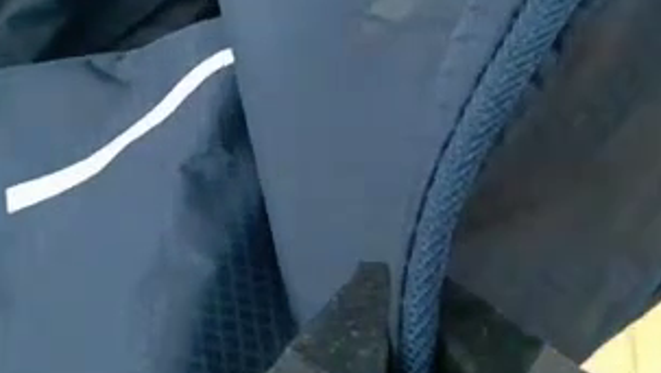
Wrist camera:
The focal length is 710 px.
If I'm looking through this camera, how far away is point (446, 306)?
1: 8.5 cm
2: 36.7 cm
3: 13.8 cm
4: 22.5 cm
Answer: 1
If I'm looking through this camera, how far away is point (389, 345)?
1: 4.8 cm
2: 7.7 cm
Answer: 2
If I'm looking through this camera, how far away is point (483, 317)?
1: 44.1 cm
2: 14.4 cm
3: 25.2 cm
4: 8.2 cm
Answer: 4
